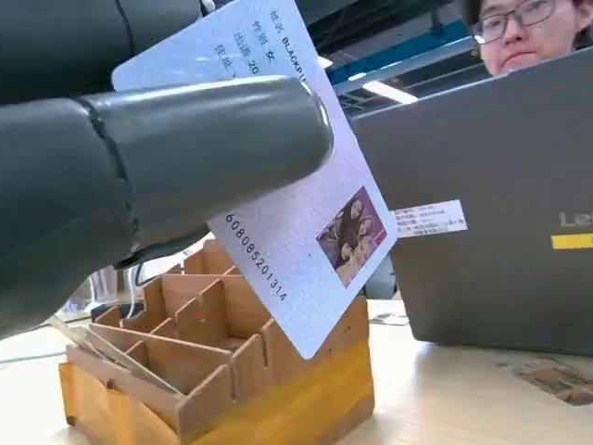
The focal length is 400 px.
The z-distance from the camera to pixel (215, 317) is 33.0 cm.
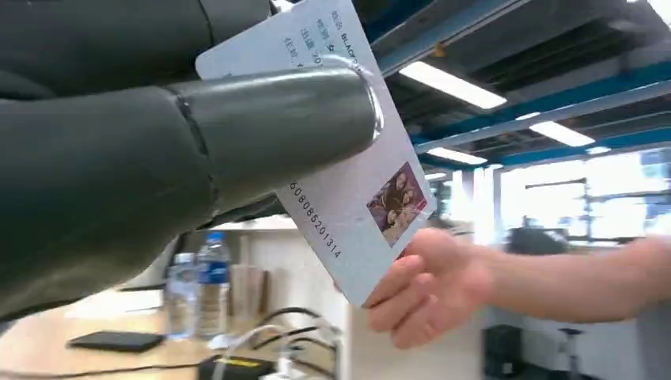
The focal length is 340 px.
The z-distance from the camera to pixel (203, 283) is 69.3 cm.
